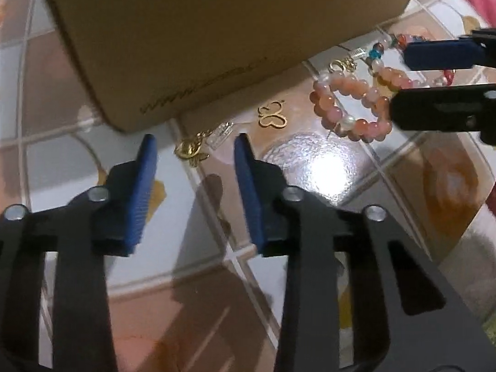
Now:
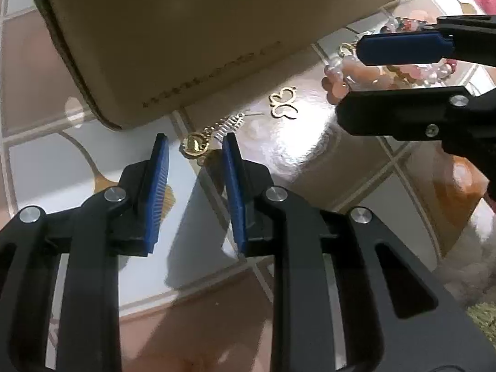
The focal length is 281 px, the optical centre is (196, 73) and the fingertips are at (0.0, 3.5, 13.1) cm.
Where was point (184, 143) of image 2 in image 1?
[178, 147]
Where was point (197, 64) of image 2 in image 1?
[190, 77]
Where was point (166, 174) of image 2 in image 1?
[152, 175]
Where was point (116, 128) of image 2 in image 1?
[120, 132]
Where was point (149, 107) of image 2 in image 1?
[146, 114]
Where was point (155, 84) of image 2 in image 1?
[153, 94]
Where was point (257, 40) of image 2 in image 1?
[246, 56]
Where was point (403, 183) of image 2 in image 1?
[390, 191]
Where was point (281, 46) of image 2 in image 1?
[268, 62]
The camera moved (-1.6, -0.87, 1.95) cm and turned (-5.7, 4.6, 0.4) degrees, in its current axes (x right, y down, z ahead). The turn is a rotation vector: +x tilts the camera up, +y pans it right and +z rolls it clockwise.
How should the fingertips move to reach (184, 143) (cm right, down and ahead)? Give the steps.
Same point in image 1: (178, 147)
Lens distortion: small
Corrected for the turn = (178, 147) rotated by (5.7, -4.6, -0.4) degrees = (156, 118)
Parallax in x = 156 − 184 = -28 px
Pixels from centre = 156 − 196 = -40 px
Depth = (focal length × move right − pixels from centre × move ahead) ÷ parallax = (281 × (-1.6) − (-40) × 1.95) ÷ (-28) = (-449.6 − (-78)) ÷ (-28) = -371.6 ÷ (-28) = 13.3 cm
Right of the camera = (x − centre x) × depth ÷ focal length = (184 − 196) × 13.3 ÷ 281 = -0.6 cm
Down from the camera = (y − centre y) × depth ÷ focal length = (143 − 73) × 13.3 ÷ 281 = 3.3 cm
From the fingertips = (right, down, depth) − fingertips = (-0.6, 3.3, 13.3) − (0.0, 3.5, 13.1) = (-0.6, -0.2, 0.2) cm
Between the fingers? yes
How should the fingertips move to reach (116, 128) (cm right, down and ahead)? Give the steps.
Same point in image 1: (120, 132)
Lens distortion: small
Corrected for the turn = (120, 132) rotated by (5.7, -4.6, -0.4) degrees = (97, 105)
Parallax in y = 105 − 128 = -23 px
Pixels from centre = 105 − 73 = 32 px
Depth = (focal length × move down − pixels from centre × move ahead) ÷ parallax = (281 × (-0.87) − 32 × 1.95) ÷ (-23) = (-244.47 − 62.4) ÷ (-23) = -306.87 ÷ (-23) = 13.3 cm
Right of the camera ≈ -4.0 cm
Down from the camera ≈ 2.7 cm
From the fingertips = (right, down, depth) − fingertips = (-4.0, 2.7, 13.3) − (0.0, 3.5, 13.1) = (-4.0, -0.8, 0.2) cm
Between the fingers? maybe
